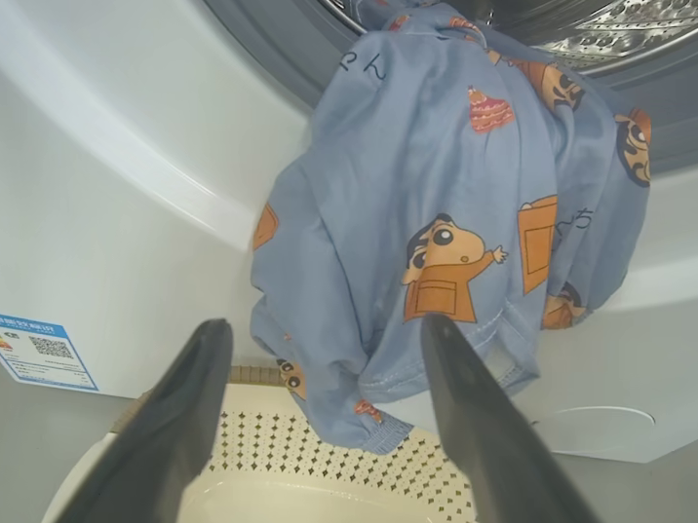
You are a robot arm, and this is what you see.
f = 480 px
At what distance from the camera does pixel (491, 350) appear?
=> Around 233 millimetres.
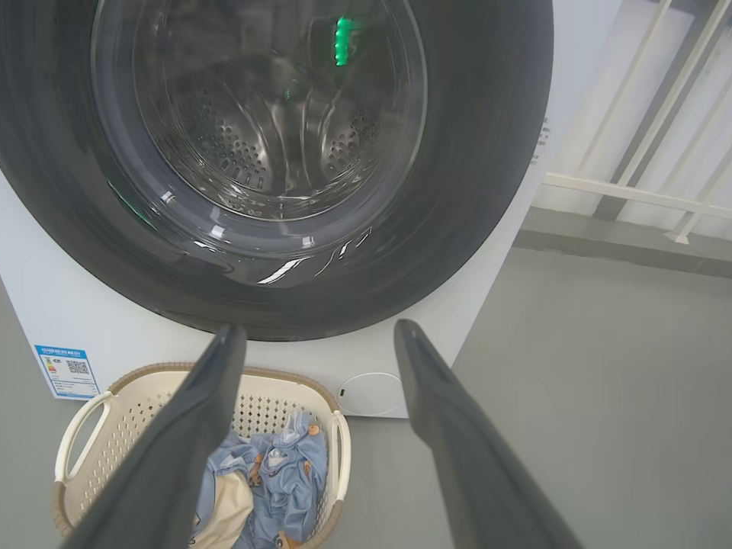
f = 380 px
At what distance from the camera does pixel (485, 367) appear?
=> Around 781 millimetres.
